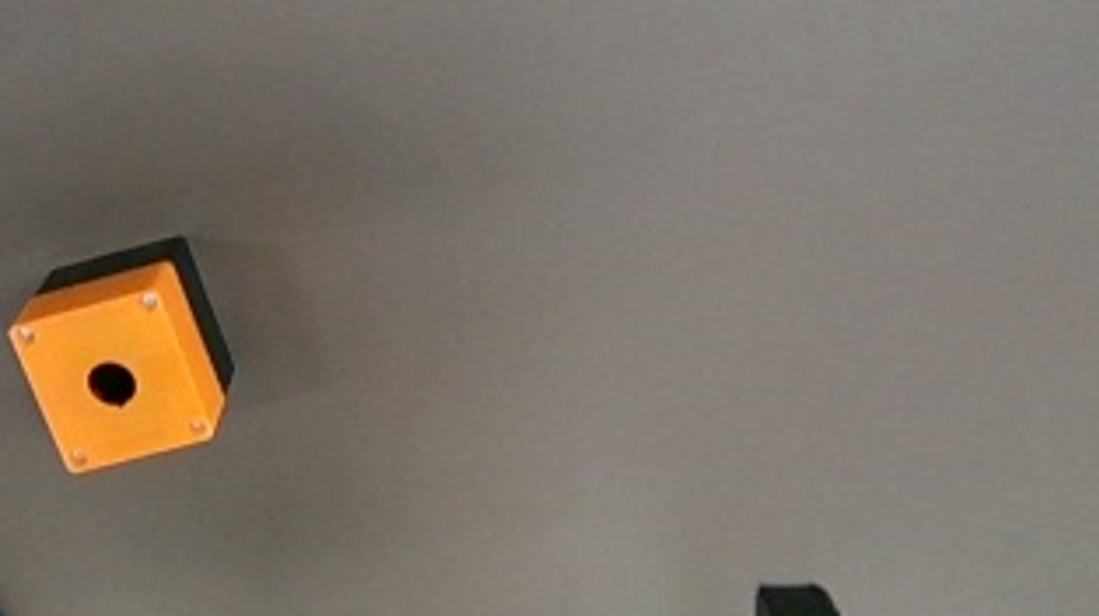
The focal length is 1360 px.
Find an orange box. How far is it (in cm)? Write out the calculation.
Position in the image: (117, 341)
Edge pixels: (91, 262), (154, 451)
Size in the image = √((154 − 91)² + (451 − 262)²) = 199 px
Physical size ≈ 9.4 cm
Depth = focal length × physical size ÷ size in the image = 1360 × 9.4 ÷ 199 = 64.2 cm
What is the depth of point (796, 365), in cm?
66.8
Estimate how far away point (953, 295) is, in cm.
65.4
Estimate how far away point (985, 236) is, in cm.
64.4
